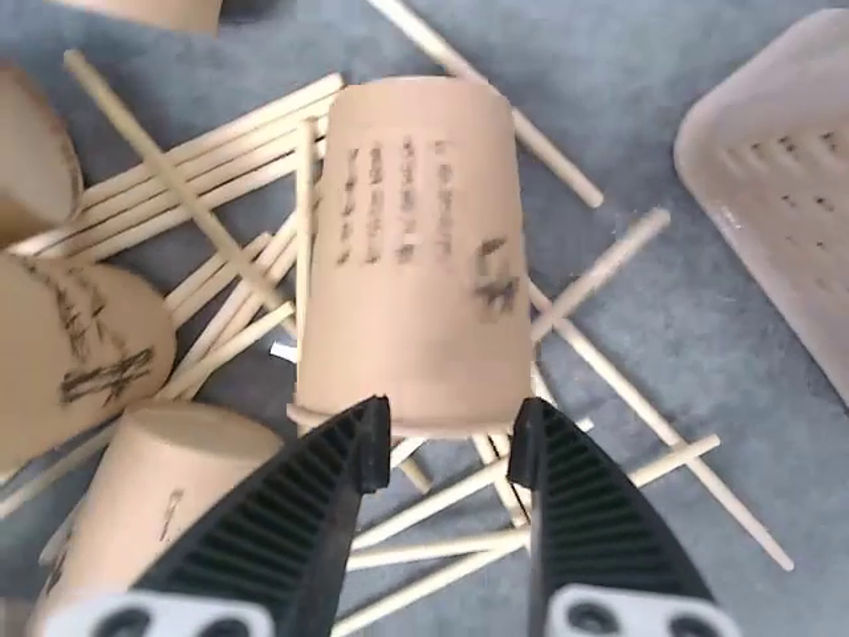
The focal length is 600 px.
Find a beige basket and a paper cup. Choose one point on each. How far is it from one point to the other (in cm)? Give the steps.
Beige basket: at (762, 146), depth ≈ 15.0 cm
Paper cup: at (417, 315), depth ≈ 15.2 cm
Difference across the image ≈ 9.6 cm
Depth difference = 15.2 - 15.0 = 0.2 cm
Distance = √(difference across the image² + depth difference²) = √(9.6² + 0.2²) = 9.6 cm
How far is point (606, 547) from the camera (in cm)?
8.8
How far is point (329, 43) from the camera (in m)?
0.200
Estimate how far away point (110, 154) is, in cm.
21.0
